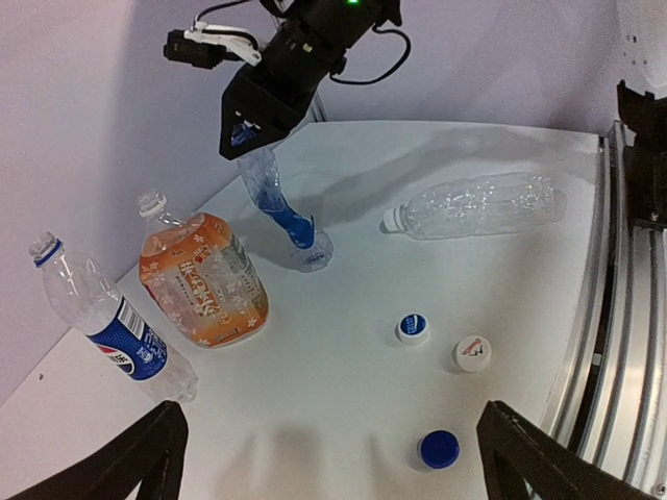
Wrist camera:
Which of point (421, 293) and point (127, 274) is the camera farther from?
point (127, 274)
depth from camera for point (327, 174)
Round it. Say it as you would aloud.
twenty-five inches
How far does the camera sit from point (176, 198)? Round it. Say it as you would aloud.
twenty-seven inches
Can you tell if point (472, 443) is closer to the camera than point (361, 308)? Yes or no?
yes
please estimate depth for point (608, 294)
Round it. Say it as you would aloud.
eleven inches
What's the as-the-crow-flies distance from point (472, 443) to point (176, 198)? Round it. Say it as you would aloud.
twenty-seven inches
